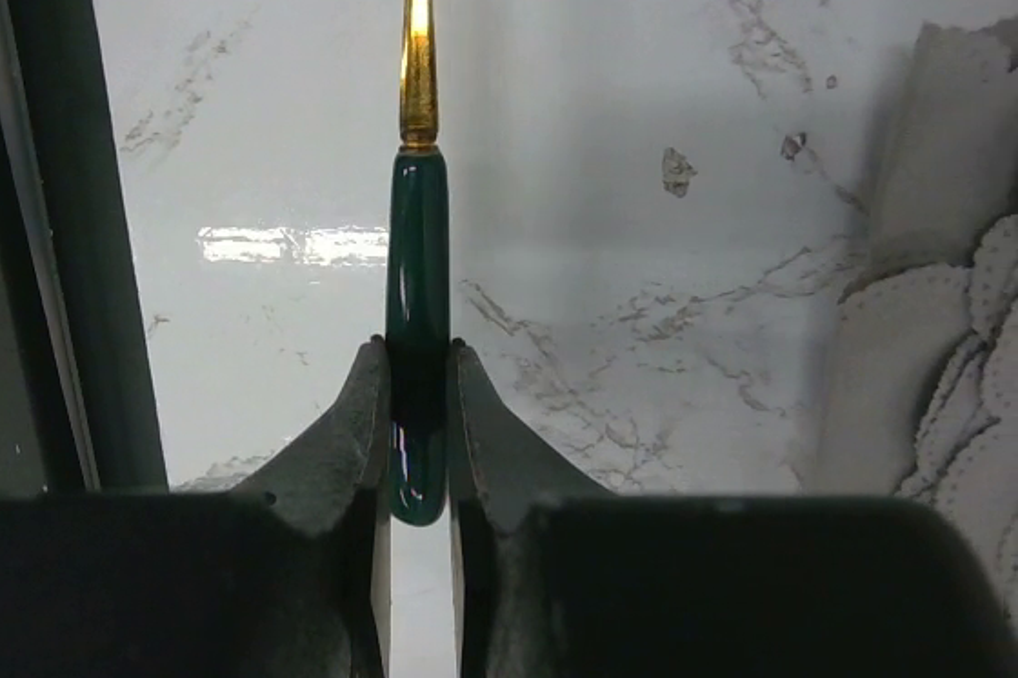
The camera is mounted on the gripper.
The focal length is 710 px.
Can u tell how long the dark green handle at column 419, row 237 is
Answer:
around 7.6cm
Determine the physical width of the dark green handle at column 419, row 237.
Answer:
around 1.2cm
